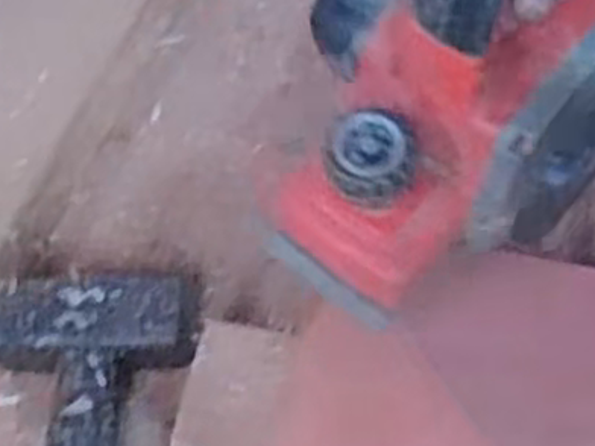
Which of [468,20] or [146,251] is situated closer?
[468,20]

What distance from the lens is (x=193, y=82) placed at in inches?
30.81

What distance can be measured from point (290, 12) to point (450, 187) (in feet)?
1.145

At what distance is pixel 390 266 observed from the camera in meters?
0.493

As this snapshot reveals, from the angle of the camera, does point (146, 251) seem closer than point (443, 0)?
No

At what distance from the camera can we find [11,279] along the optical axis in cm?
67.1

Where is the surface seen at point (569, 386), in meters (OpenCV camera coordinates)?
(0.137, 0.082, 0.516)

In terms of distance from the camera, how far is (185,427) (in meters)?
0.579

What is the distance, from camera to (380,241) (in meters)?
0.493

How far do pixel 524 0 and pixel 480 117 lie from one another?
59 millimetres

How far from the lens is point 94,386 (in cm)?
63.8

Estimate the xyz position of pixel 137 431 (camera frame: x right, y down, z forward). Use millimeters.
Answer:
(-95, 127, 656)

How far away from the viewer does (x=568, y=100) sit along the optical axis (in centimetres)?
47.5

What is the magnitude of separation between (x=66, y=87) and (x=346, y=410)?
13.65 inches

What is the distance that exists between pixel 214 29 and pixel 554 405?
0.415 metres

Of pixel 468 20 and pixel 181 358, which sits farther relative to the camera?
pixel 181 358

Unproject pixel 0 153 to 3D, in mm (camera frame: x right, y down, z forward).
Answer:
(-189, -43, 734)

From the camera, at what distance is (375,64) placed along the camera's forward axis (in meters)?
0.499

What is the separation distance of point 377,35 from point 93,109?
0.317m

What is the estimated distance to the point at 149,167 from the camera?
29.73 inches

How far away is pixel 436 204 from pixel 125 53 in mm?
365
